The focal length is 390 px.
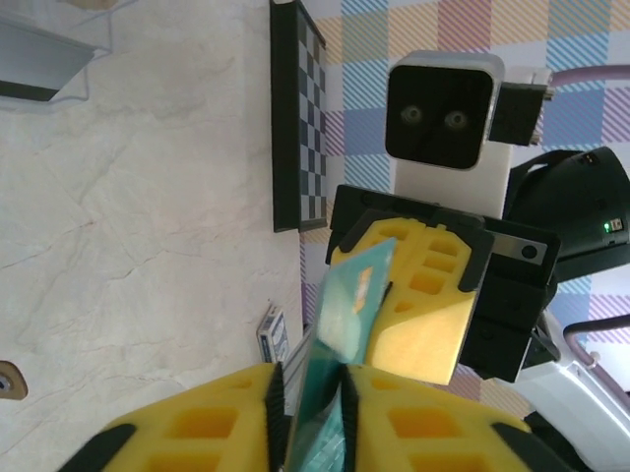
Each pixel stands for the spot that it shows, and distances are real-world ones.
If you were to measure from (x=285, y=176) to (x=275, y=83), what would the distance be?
0.143 meters

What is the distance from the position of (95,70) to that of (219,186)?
0.611ft

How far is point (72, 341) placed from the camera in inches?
10.19

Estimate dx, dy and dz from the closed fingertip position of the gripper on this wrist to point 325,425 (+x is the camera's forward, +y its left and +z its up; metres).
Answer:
(0.000, -0.003, -0.010)

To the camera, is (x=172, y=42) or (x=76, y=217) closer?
(x=76, y=217)

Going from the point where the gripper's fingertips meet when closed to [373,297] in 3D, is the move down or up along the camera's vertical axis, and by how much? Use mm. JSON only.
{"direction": "up", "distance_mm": 19}

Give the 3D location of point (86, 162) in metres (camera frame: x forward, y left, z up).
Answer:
(0.268, 0.156, 0.052)

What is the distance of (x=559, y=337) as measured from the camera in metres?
0.299

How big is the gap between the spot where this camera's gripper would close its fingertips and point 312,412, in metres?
0.010

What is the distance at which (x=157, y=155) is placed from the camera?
0.341 m

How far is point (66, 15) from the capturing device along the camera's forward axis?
0.824ft

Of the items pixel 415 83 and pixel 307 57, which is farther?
pixel 307 57

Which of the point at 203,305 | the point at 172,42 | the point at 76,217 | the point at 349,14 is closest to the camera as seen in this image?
the point at 76,217

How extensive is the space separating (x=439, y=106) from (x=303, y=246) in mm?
662

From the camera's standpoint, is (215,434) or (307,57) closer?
(215,434)

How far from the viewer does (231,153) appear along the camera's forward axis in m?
0.472

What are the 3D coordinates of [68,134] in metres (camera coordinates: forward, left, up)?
(0.254, 0.160, 0.068)

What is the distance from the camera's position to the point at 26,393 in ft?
0.588

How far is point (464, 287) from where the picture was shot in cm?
12.3

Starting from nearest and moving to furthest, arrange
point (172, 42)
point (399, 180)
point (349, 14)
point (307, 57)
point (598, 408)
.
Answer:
point (399, 180) < point (598, 408) < point (172, 42) < point (307, 57) < point (349, 14)

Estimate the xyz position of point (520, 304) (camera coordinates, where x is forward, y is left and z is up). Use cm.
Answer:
(16.6, -9.1, -2.9)

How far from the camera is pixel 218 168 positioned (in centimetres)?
44.3

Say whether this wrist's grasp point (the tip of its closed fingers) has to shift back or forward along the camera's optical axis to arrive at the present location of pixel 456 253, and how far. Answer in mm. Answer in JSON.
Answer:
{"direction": "forward", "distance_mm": 48}

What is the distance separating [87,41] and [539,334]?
38.4 cm

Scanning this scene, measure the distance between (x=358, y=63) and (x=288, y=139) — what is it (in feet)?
0.861

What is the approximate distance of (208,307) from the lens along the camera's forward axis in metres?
0.424

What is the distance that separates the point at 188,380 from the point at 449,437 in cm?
37.5
